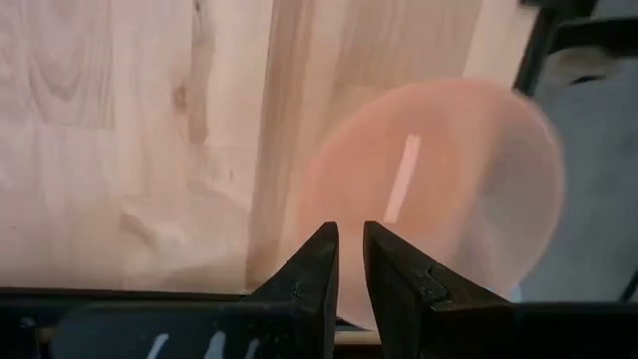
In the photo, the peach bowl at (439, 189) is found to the right of the gripper.
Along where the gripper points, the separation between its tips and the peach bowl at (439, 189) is 6 inches.
